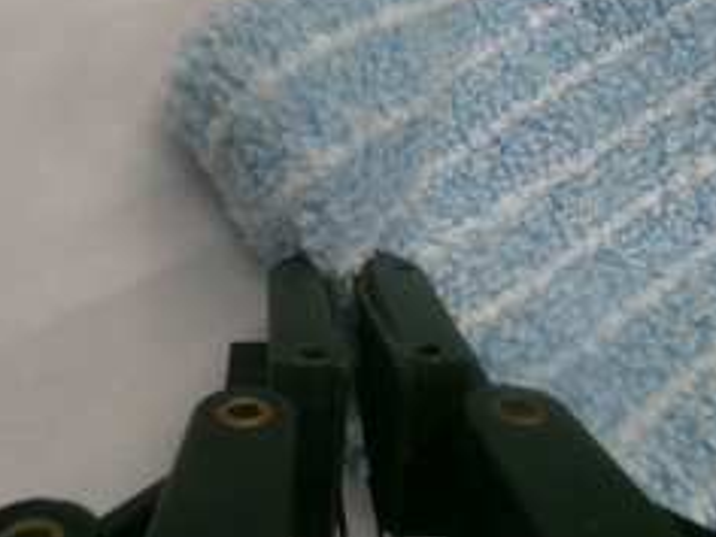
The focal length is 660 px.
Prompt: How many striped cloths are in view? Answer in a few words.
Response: One striped cloth

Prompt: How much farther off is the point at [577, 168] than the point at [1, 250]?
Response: 28 mm

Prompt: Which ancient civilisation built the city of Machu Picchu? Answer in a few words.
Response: The Inca

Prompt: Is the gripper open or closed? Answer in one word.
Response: Closed

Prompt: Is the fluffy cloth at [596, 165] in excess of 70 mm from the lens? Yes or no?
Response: yes

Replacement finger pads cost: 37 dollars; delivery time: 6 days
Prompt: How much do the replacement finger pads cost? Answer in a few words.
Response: 37 dollars

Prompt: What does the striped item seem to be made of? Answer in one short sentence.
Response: It seems to be made of soft, fluffy fabric.

